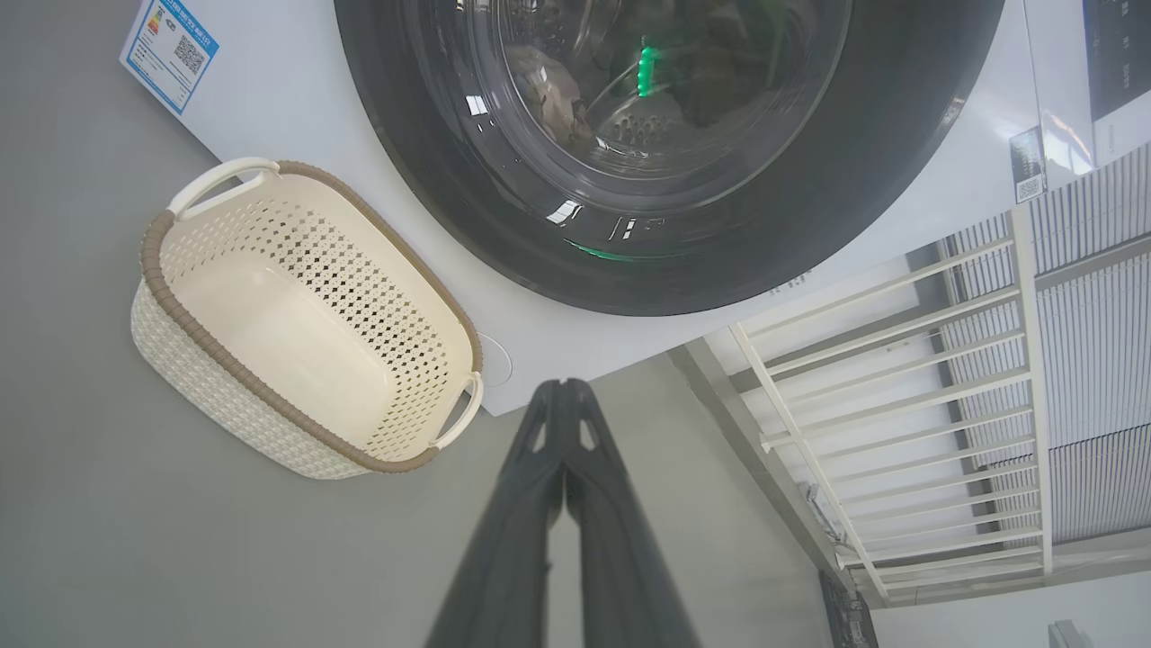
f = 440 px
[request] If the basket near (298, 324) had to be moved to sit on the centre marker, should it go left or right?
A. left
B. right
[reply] B
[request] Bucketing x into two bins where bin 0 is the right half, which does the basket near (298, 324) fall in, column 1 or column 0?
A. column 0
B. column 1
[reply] B
